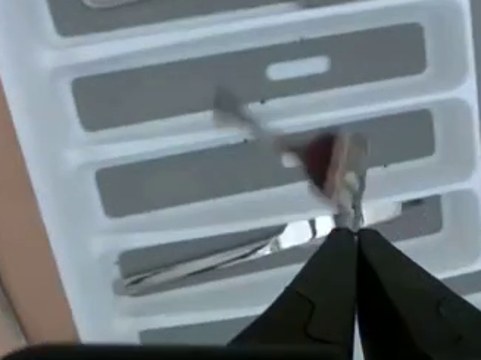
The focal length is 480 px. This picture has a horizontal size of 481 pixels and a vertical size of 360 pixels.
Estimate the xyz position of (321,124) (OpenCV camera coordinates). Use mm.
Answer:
(55, -38, 319)

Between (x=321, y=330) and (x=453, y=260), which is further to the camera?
(x=453, y=260)

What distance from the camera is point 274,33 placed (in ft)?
0.997

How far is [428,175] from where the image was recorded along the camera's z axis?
0.305m

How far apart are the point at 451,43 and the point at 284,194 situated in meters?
0.147

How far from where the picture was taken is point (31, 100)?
286 mm

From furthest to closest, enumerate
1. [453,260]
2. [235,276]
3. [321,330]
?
[235,276]
[453,260]
[321,330]

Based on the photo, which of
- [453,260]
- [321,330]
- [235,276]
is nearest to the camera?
[321,330]

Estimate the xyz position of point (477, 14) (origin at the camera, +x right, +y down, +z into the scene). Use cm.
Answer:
(16.0, -11.3, 30.0)

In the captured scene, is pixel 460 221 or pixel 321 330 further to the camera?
pixel 460 221

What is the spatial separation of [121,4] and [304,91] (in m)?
0.126

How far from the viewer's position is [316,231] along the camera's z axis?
33.6cm

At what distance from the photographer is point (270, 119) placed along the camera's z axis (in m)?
0.319

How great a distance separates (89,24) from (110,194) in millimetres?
108

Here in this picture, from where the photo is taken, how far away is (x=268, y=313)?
67 millimetres

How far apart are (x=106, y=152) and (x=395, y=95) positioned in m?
0.192

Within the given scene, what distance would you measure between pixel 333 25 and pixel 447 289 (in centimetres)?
25.8

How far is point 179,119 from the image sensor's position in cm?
31.9

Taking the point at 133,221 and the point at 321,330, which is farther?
the point at 133,221

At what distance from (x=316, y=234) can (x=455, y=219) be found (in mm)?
97

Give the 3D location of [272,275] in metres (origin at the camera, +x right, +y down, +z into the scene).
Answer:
(0.024, 0.068, 0.343)

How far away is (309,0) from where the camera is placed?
11.37 inches

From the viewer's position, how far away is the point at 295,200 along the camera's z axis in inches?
13.04
